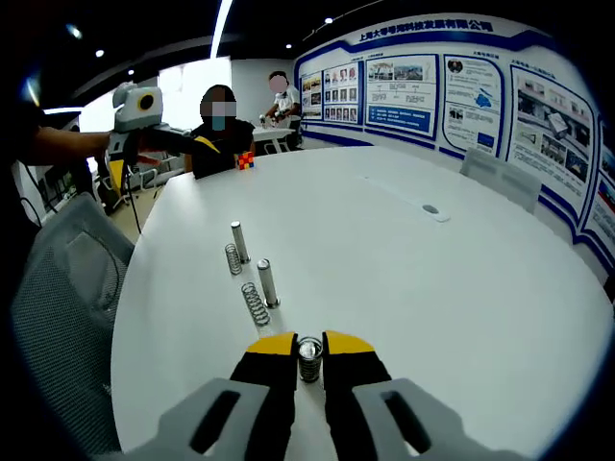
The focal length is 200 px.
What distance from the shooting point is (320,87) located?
10.125 ft

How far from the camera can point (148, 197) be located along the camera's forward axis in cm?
259.6

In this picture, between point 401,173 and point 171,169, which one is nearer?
point 401,173

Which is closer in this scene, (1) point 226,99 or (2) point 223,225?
(2) point 223,225

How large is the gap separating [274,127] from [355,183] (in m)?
2.469

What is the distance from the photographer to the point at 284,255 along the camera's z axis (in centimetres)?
26.8

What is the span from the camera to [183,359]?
0.137 metres

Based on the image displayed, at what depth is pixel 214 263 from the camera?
0.831 feet

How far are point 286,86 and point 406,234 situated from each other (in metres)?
2.691

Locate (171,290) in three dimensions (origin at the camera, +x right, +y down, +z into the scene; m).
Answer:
(-0.176, 0.067, 0.207)

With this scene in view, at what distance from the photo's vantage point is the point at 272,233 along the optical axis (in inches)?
12.30

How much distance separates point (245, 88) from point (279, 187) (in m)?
4.573

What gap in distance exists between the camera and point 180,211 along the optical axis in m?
0.394

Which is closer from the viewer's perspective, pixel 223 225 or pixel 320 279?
pixel 320 279

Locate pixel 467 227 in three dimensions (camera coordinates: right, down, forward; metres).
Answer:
(0.328, -0.022, 0.333)

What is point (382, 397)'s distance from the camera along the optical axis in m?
0.045

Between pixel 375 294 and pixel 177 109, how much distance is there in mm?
4926
